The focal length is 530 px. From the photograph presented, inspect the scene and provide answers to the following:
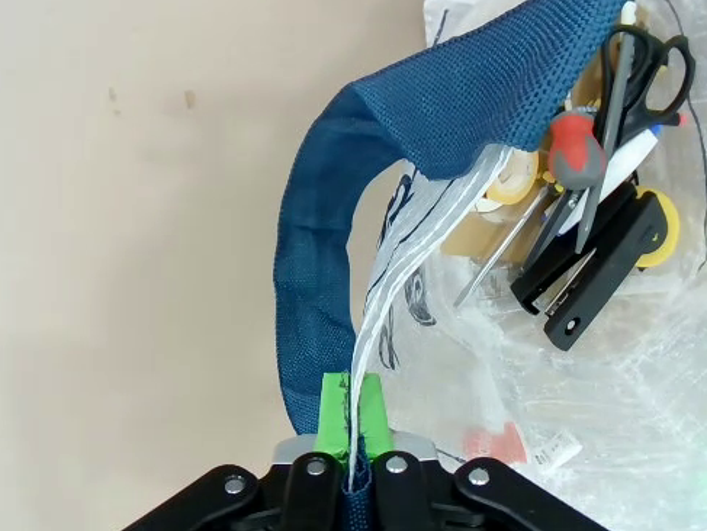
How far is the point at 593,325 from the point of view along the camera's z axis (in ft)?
1.165

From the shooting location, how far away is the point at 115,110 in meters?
0.330

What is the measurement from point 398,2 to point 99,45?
0.210 meters

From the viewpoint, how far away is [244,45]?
1.073ft

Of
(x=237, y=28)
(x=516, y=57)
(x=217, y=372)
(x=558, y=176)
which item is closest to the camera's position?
(x=516, y=57)

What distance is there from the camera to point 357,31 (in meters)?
0.329

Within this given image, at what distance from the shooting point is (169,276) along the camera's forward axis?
359 mm

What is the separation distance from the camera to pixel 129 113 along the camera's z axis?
0.332 metres

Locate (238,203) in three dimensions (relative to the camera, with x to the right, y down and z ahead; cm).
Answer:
(-7.8, -4.2, 35.1)

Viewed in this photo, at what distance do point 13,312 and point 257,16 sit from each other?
29.0 cm

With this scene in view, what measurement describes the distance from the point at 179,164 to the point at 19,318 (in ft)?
0.600

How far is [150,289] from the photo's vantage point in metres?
0.360

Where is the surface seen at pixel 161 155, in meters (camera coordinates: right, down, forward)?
(-0.131, -0.076, 0.340)

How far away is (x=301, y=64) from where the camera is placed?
13.09 inches

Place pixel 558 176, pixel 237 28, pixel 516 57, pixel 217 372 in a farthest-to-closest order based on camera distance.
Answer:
pixel 217 372, pixel 237 28, pixel 558 176, pixel 516 57

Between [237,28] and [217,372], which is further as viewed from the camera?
[217,372]

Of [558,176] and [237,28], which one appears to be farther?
[237,28]

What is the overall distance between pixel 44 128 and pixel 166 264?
0.139 meters

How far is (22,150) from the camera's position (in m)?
0.331

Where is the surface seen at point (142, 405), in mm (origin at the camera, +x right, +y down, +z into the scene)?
(-165, 108, 380)

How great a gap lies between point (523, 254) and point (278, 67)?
0.675 feet

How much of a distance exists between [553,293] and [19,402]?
17.03 inches

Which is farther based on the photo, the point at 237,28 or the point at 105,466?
the point at 105,466
